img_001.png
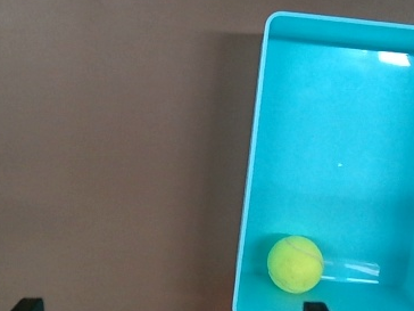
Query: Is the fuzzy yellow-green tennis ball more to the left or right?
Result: right
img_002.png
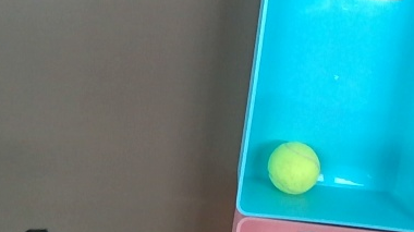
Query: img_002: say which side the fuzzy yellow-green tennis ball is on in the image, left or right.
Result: right
